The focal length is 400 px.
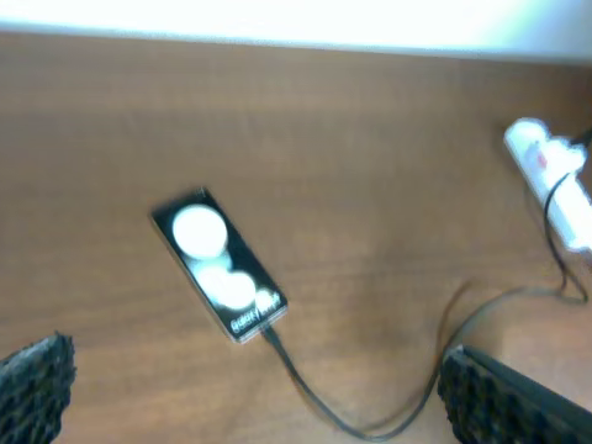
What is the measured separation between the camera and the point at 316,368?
1.311 ft

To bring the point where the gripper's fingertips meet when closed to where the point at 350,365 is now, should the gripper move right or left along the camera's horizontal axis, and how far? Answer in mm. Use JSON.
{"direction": "right", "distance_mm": 63}

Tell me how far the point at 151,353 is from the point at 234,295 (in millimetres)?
96

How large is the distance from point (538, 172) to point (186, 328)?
0.55 meters

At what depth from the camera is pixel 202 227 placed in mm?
424

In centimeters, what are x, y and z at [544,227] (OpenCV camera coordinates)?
(35.5, 0.8, 59.8)

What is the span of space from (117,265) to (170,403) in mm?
140

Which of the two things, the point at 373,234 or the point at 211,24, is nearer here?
the point at 373,234

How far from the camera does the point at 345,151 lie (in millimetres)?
551

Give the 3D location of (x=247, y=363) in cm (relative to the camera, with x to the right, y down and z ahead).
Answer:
(-4.7, 13.5, 38.0)

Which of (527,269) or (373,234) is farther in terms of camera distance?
(527,269)

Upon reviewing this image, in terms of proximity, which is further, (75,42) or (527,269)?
(527,269)

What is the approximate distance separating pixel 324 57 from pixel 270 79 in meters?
0.12

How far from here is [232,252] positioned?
1.390ft

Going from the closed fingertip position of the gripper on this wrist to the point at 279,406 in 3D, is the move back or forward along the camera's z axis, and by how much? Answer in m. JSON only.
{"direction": "forward", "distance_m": 0.277}

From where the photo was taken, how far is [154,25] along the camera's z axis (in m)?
0.54

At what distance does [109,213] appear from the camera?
40.6 centimetres

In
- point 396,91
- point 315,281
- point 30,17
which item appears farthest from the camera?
point 396,91

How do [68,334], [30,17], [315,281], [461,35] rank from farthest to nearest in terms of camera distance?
1. [461,35]
2. [30,17]
3. [315,281]
4. [68,334]

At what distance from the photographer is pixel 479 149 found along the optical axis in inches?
25.10

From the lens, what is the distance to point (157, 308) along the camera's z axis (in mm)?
377

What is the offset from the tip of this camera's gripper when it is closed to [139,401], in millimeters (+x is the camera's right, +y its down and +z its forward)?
(-127, 122, 242)

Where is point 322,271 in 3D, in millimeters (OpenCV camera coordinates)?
(29, 56, 452)

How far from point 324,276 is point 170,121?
0.870 feet

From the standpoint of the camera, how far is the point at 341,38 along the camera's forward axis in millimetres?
657

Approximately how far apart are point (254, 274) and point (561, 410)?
36.4cm

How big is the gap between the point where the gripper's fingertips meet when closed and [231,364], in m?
0.30
